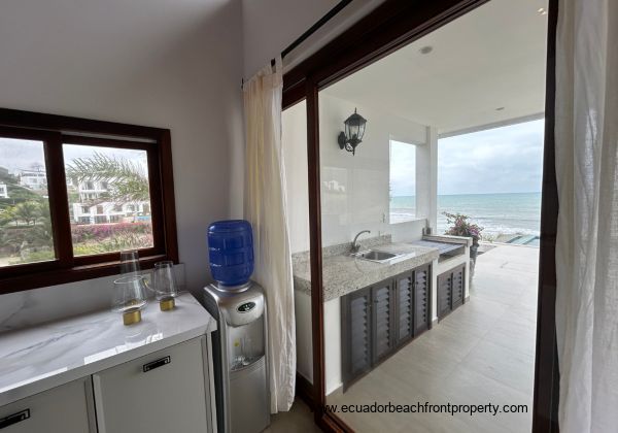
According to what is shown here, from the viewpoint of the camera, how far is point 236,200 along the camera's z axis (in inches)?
74.6

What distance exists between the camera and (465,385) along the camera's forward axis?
1804 mm

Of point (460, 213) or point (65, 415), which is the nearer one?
point (65, 415)

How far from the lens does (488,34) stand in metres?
1.50

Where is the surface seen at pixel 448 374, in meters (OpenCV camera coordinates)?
(1.09, 1.24, 1.92)

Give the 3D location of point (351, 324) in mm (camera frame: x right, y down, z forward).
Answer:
(326, 820, 1864)

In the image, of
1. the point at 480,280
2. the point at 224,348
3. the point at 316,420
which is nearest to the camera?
the point at 224,348

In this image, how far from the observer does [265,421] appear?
5.11 ft

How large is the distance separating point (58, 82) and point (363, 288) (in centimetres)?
222

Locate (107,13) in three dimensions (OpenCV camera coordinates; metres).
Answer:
(-1.15, -1.16, 1.40)

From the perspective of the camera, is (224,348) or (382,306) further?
(382,306)

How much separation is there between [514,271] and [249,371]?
1742mm

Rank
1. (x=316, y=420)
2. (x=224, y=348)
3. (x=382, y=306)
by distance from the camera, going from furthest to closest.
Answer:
(x=382, y=306) → (x=316, y=420) → (x=224, y=348)

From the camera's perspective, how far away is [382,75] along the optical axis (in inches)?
77.3

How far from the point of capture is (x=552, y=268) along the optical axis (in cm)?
67

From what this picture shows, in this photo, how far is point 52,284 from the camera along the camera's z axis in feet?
4.30

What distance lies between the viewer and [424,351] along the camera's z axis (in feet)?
7.24

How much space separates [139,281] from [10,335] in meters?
0.54

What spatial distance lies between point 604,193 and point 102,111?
2.09 metres

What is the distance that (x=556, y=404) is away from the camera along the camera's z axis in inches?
27.8

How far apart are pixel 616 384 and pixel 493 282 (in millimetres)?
1956

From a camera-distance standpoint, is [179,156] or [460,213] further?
[460,213]

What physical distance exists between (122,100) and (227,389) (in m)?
1.78
